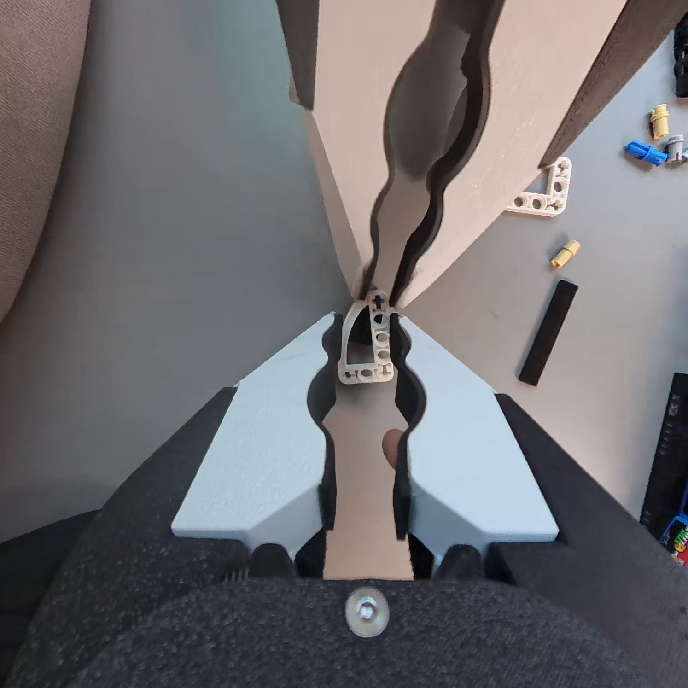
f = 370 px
Q: Judge whether pixel (x=19, y=57) lies more than 20 cm away from the camera.
(A) Yes
(B) No
A: (B) No
Q: Judge whether pixel (x=42, y=69) lies more than 30 cm away from the camera.
(A) No
(B) Yes
A: (A) No
Q: Judge whether pixel (x=167, y=281) lies more than 38 cm away from the camera.
(A) No
(B) Yes
A: (A) No
Q: Judge whether pixel (x=302, y=84) lies more than 5 cm away from the camera.
(A) Yes
(B) No
A: (A) Yes
Q: Judge whether pixel (x=451, y=460) lies more than 10 cm away from the camera.
(A) Yes
(B) No
A: (B) No
Q: Judge whether pixel (x=446, y=118) lies more than 8 cm away from the camera.
(A) Yes
(B) No
A: (A) Yes
Q: Please determine how far apart pixel (x=446, y=118) and pixel (x=272, y=401) are.
(A) 29.4 cm
(B) 14.0 cm
A: (B) 14.0 cm
Q: Let me know the depth of pixel (x=272, y=401).
(A) 9.2 cm
(B) 5.7 cm
A: (A) 9.2 cm
